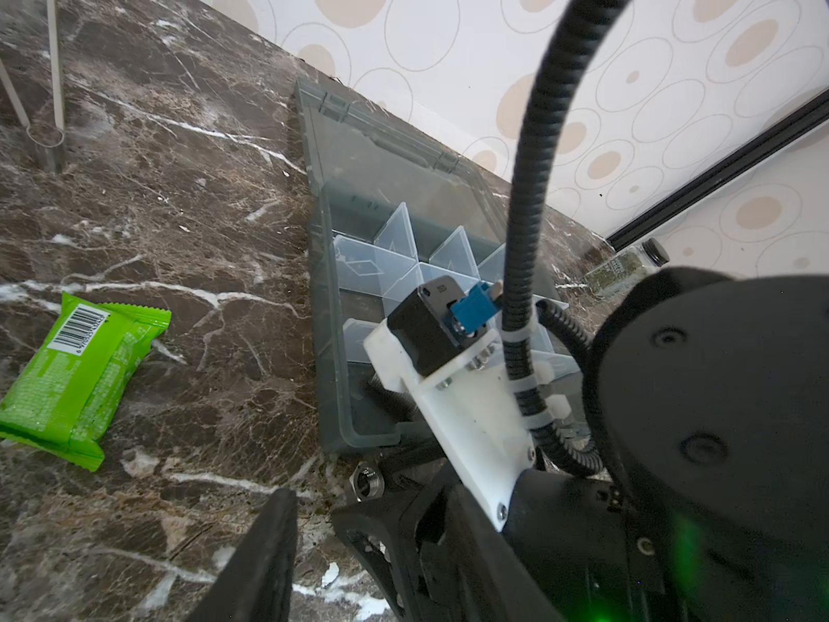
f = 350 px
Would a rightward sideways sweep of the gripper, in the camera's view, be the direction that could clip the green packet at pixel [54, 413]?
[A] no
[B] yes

[A]

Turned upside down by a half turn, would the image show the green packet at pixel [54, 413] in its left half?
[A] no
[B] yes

[A]

